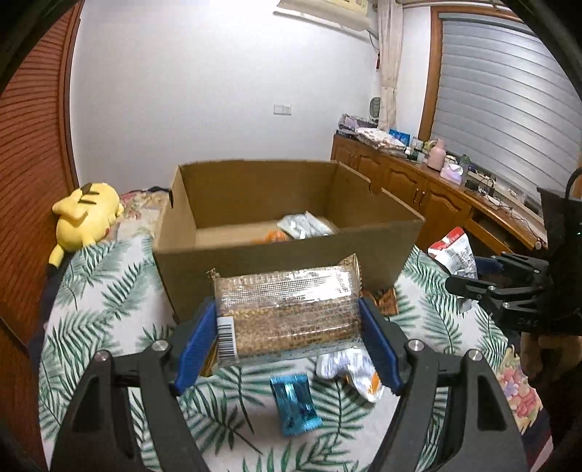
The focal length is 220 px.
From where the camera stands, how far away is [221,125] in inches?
65.44

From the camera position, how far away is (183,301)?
7.20 inches

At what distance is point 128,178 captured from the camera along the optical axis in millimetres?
1546

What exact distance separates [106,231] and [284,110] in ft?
5.713

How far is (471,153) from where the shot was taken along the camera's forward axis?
122.0cm

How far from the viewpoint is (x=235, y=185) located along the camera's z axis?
1.228ft

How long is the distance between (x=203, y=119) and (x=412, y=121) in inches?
72.04

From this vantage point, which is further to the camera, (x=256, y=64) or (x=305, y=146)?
(x=305, y=146)

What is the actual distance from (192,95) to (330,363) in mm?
1957

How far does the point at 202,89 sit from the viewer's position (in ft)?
4.599

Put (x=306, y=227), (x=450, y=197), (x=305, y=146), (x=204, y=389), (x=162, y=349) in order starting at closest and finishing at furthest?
(x=162, y=349) → (x=204, y=389) → (x=306, y=227) → (x=450, y=197) → (x=305, y=146)

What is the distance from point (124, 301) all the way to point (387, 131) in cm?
220.2

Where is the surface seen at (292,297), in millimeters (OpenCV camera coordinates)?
(1, 28, 109)

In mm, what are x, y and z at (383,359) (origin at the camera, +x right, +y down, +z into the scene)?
(37, 46, 73)

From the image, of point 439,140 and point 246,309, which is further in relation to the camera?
point 439,140

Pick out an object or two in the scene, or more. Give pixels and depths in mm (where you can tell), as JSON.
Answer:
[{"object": "palm-leaf bedspread", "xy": [102, 291], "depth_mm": 235}, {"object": "clear cracker pack", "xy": [287, 316]}, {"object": "white-and-orange packet", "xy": [353, 370], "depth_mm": 191}, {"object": "wooden dresser", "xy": [437, 196], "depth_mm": 1199}, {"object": "white packet", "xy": [306, 225], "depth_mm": 406}, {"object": "yellow plush toy", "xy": [84, 218]}]

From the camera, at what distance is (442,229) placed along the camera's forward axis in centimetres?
119.9

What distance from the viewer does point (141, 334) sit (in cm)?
20.2
